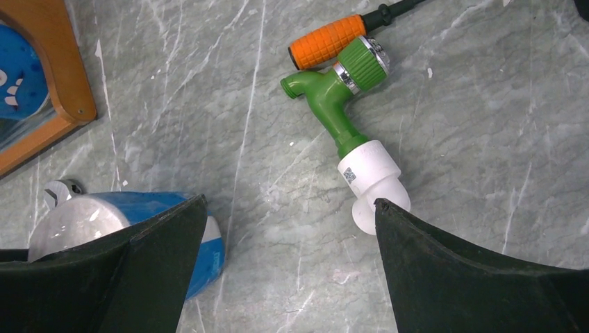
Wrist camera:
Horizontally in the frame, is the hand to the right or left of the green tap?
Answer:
left
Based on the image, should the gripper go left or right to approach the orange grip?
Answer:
right
